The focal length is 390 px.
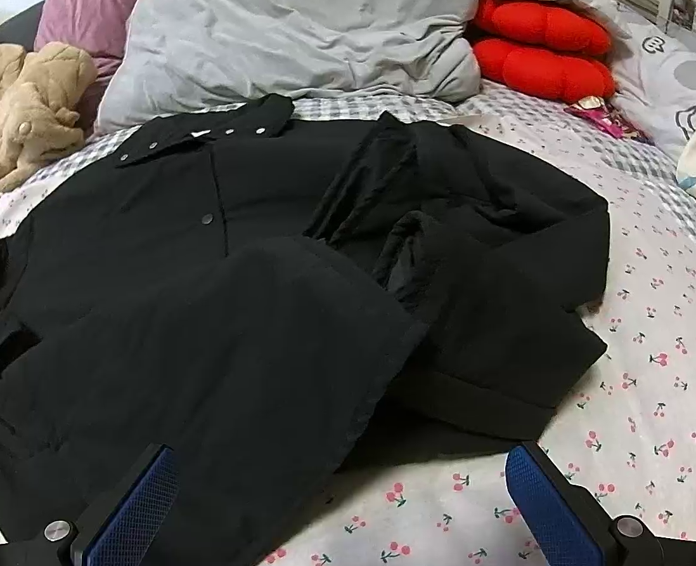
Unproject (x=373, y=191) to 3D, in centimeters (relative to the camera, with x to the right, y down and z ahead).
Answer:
(1.8, -6.8, 28.4)

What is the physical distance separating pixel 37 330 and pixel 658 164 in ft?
3.207

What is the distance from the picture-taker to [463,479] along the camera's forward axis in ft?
0.778

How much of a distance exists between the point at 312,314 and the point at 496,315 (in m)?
0.093

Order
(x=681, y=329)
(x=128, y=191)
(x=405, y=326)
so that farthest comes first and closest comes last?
(x=128, y=191) → (x=681, y=329) → (x=405, y=326)

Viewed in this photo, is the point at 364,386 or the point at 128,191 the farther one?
the point at 128,191

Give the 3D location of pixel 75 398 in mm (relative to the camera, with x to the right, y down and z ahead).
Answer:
(-224, 88, 254)

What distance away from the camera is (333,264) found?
198mm

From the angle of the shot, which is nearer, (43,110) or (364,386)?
(364,386)

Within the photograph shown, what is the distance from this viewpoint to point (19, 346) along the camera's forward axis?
11.89 inches

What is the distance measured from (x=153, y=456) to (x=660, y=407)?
351 mm

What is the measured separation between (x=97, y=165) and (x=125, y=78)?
0.304 meters

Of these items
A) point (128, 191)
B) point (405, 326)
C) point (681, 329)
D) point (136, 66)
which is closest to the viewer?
point (405, 326)

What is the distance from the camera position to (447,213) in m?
0.379

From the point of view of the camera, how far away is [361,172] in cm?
29.0

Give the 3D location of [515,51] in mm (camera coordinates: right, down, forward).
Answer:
(373, -537, 716)

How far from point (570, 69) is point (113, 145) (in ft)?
3.059

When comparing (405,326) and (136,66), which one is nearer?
(405,326)

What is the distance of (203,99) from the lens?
64.0cm

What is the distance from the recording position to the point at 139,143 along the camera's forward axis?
1.556 ft

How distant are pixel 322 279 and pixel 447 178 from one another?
244mm

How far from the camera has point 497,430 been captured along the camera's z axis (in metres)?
0.220

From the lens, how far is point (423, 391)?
195 millimetres
